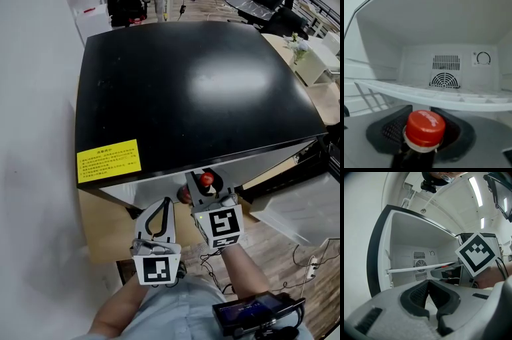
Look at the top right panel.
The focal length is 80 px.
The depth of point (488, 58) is 201mm.
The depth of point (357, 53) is 120mm.
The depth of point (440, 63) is 244mm.
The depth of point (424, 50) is 253mm.
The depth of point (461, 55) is 224mm.
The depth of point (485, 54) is 203mm.
